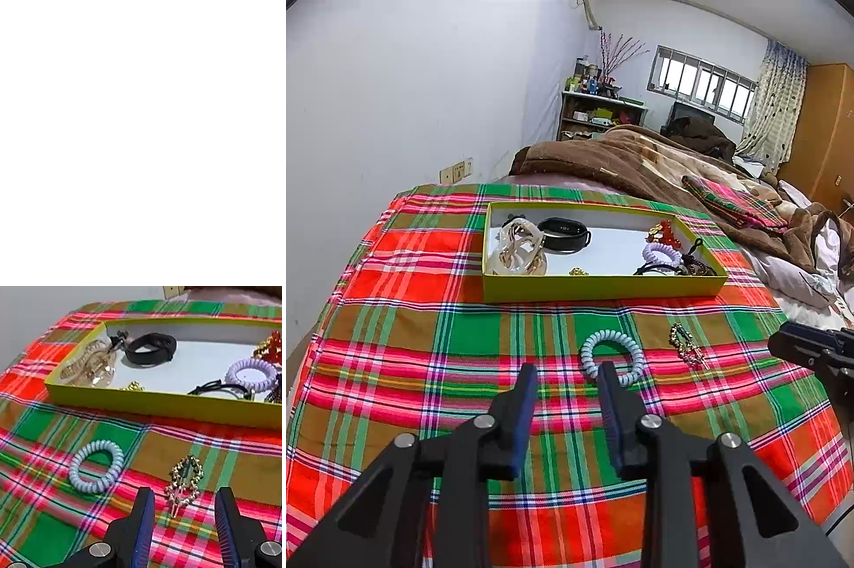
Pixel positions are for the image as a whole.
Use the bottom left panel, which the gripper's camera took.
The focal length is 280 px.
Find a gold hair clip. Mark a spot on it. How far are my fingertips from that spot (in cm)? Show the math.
Where the fingertips would meet: pixel (185, 503), depth ≈ 12.9 cm
Gold hair clip: pixel (185, 480), depth ≈ 21.7 cm
Forward = object depth - fingertip depth = 21.7 - 12.9 = 8.8 cm
Right of the fingertips ≈ 0.1 cm
Down from the fingertips ≈ 0.6 cm
Distance = sqrt(forward^2 + right^2 + down^2) = sqrt(8.8^2 + 0.1^2 + 0.6^2) = 8.8 cm
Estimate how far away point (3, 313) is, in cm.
76.0
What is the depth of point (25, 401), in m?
0.327
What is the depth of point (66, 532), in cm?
19.6
